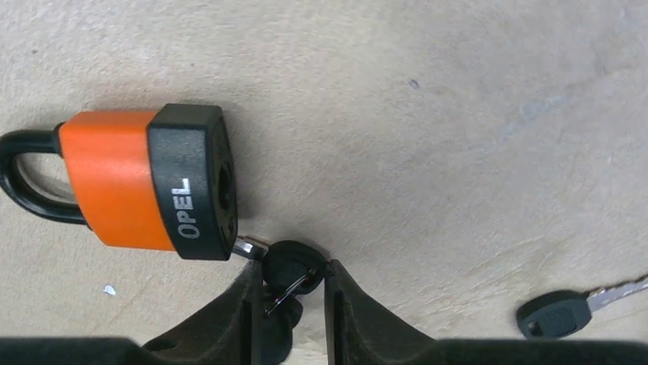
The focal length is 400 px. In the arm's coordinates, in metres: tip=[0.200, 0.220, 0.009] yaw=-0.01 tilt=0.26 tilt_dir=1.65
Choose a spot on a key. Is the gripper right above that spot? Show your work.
Key: pixel (554, 315)
Spot straight below the gripper: (294, 267)
Error right in the picture ≈ 0.108 m
Error up in the picture ≈ -0.025 m
Picture right, in the arm's axes = (cos(yaw), sin(yaw)) = (cos(-0.01), sin(-0.01)) = (1.000, -0.010)
Picture up, in the arm's axes = (-sin(yaw), cos(yaw)) = (0.010, 1.000)
Move = error right · picture right + error up · picture up = 0.108 · (1.000, -0.010) + (-0.025) · (0.010, 1.000) = (0.108, -0.026) m
New position = tip + move = (0.200, 0.220) + (0.108, -0.026) = (0.308, 0.194) m
Distance to move = √(0.108² + (-0.026)²) = 0.111 m
Lined up (within 0.02 m)? 0.111 ≥ 0.02, so no
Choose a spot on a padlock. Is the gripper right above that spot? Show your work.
Padlock: pixel (149, 167)
Spot straight below the gripper: (294, 267)
Error right in the picture ≈ -0.036 m
Error up in the picture ≈ 0.053 m
Picture right, in the arm's axes = (cos(yaw), sin(yaw)) = (cos(-0.01), sin(-0.01)) = (1.000, -0.010)
Picture up, in the arm's axes = (-sin(yaw), cos(yaw)) = (0.010, 1.000)
Move = error right · picture right + error up · picture up = -0.036 · (1.000, -0.010) + 0.053 · (0.010, 1.000) = (-0.035, 0.053) m
New position = tip + move = (0.200, 0.220) + (-0.035, 0.053) = (0.165, 0.273) m
Distance to move = √((-0.035)² + 0.053²) = 0.064 m
Lined up (within 0.02 m)? 0.064 ≥ 0.02, so no
